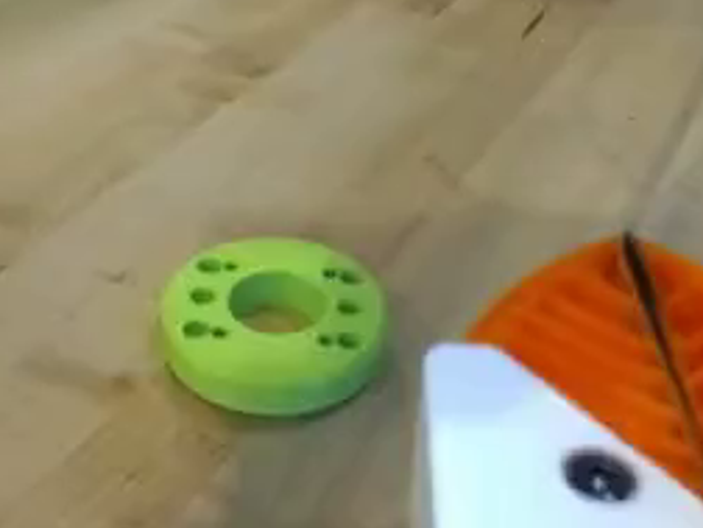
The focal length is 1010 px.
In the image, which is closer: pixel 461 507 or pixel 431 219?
pixel 461 507

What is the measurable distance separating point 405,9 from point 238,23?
117 mm

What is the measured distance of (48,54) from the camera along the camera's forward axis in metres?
0.585

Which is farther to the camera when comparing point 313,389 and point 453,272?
point 453,272

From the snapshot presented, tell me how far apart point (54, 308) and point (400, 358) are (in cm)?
14.3

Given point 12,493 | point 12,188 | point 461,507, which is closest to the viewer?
point 461,507

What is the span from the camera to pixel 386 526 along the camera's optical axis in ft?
1.150

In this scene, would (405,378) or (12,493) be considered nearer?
(12,493)

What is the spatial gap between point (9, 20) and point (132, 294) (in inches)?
10.47

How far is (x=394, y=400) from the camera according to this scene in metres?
0.395

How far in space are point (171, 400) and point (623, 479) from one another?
0.285m

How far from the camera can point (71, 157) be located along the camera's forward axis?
50.6 centimetres

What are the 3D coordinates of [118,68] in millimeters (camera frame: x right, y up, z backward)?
(-133, 112, -580)

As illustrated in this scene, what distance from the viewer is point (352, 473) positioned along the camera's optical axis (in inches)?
14.47

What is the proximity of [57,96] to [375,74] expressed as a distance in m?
0.182

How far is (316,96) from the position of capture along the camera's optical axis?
0.574 m

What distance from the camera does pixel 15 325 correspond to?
41.2 centimetres

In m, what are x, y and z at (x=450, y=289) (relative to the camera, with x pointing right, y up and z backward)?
(0.044, -0.011, -0.451)

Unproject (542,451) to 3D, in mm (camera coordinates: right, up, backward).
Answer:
(23, -22, -123)

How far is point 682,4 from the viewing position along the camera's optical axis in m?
0.726

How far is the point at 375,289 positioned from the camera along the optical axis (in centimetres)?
41.1

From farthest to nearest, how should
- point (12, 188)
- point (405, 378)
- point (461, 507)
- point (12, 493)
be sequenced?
point (12, 188) → point (405, 378) → point (12, 493) → point (461, 507)

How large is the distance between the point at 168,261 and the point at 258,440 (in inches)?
4.33
